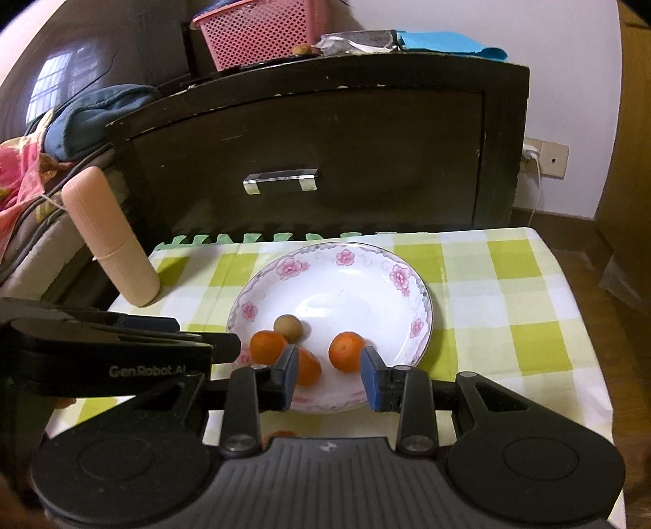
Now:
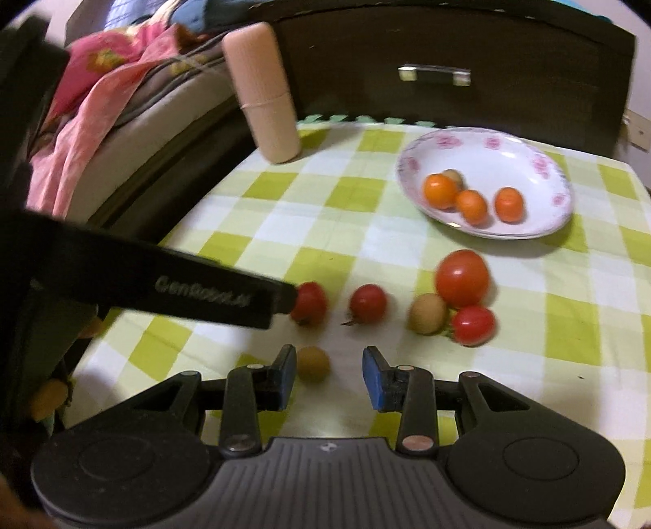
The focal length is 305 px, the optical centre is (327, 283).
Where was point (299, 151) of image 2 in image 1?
[158, 290]
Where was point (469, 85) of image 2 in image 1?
[316, 188]
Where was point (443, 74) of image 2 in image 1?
[287, 182]
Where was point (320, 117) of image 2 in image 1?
[184, 239]
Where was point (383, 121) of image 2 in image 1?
[241, 240]
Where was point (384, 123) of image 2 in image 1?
[241, 243]
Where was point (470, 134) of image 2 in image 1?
[318, 252]
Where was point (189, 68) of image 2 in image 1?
[52, 210]
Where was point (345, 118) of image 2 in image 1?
[206, 239]
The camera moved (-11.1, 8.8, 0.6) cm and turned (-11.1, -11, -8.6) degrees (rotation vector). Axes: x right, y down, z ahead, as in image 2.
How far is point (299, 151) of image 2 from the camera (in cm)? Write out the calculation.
In image 1: (158, 290)
Lens distortion: too large to triangulate
Depth ≈ 38.6 cm
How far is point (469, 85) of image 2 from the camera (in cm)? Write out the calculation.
In image 1: (316, 188)
Lens distortion: too large to triangulate
Depth ≈ 30.2 cm
